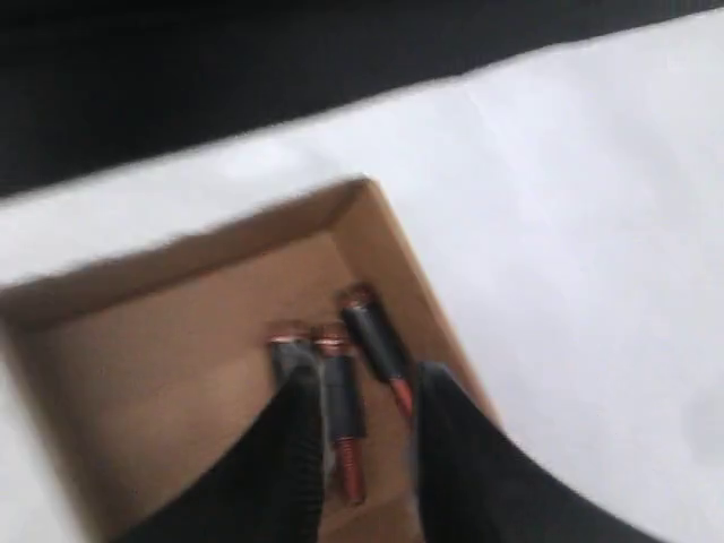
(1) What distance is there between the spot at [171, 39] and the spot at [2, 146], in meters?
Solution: Going straight from the spot at [171, 39] to the spot at [2, 146] covers 0.068 m.
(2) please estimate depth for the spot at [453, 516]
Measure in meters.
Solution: Looking through the camera, the spot at [453, 516] is about 0.079 m away.
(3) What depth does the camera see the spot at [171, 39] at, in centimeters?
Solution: The z-distance from the camera to the spot at [171, 39] is 20.5 cm.
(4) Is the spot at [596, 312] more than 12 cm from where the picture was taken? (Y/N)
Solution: Y
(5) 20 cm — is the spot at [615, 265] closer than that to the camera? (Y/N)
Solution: N
